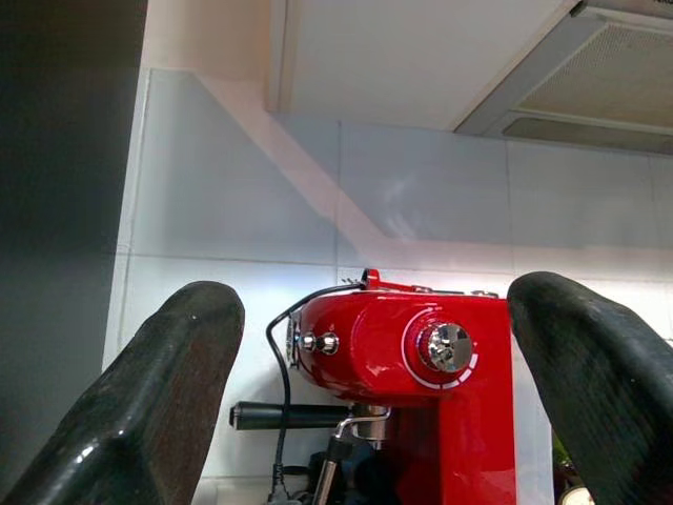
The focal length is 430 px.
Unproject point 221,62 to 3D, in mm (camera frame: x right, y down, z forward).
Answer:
(-183, -290, 657)

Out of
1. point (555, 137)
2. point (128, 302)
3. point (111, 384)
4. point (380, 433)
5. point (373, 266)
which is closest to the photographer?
point (111, 384)

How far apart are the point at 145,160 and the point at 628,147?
84.5 centimetres

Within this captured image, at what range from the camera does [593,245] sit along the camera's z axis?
0.768 m

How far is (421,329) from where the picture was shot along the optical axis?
39.3 cm

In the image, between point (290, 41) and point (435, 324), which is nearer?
point (435, 324)

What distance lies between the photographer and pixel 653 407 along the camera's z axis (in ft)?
0.191

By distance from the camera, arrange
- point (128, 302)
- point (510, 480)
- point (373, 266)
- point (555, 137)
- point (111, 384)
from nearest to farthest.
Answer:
point (111, 384)
point (510, 480)
point (128, 302)
point (373, 266)
point (555, 137)

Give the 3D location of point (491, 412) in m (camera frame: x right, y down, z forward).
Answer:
(0.141, 0.151, 0.399)

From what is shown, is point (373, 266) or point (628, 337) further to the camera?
point (373, 266)

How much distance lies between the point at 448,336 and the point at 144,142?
19.53 inches

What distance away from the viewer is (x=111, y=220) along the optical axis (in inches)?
20.07

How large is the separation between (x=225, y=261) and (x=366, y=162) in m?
0.268

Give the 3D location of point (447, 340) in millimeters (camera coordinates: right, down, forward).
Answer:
(96, 80, 386)

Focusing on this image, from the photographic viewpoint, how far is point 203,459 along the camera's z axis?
7.9cm

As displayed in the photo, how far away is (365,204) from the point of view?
0.676 metres

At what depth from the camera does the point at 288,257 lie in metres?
0.634

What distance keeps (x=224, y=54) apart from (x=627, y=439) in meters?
0.719

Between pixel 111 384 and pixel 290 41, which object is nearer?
pixel 111 384

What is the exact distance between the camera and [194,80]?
0.642 m

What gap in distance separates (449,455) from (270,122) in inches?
20.18

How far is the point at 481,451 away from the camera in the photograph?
0.393 m

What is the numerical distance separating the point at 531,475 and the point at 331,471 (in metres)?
0.192
